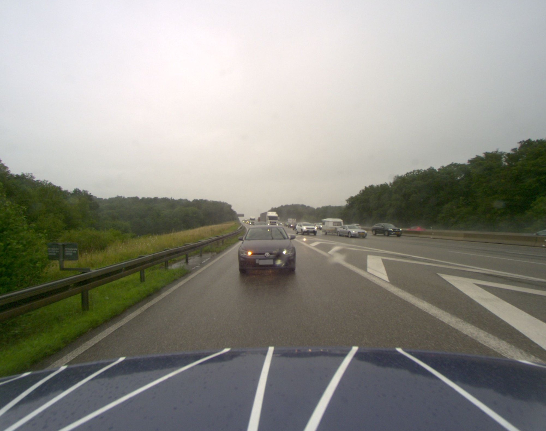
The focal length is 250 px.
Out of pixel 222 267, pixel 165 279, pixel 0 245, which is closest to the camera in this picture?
pixel 0 245

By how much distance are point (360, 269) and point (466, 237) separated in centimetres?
2385

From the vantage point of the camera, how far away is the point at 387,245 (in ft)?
56.9

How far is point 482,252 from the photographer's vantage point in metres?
14.2

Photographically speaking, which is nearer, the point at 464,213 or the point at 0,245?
the point at 0,245

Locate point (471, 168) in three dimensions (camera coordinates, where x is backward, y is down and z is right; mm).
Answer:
(-78273, -14571, 62114)

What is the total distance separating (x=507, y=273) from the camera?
789cm

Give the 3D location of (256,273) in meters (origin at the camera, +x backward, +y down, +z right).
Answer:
(-6.81, 1.61, -0.45)

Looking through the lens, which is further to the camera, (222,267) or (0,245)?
(222,267)

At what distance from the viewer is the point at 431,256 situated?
11.8 m

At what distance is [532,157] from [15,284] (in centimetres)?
8347

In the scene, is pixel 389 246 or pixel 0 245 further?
pixel 389 246

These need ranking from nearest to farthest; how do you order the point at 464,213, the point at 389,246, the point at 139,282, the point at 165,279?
1. the point at 139,282
2. the point at 165,279
3. the point at 389,246
4. the point at 464,213

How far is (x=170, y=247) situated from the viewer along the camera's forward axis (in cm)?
1618

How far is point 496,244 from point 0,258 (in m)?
29.7

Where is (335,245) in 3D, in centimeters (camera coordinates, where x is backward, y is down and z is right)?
(-1673, 205, 424)

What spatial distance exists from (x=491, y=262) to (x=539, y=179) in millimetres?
67066

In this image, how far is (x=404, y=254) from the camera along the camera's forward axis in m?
12.2

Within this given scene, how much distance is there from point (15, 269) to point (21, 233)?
1.36m

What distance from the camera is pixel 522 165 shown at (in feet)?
186

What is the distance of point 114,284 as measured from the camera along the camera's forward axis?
188 inches

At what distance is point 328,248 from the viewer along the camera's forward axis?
586 inches

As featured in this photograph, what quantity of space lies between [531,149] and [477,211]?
22.8m
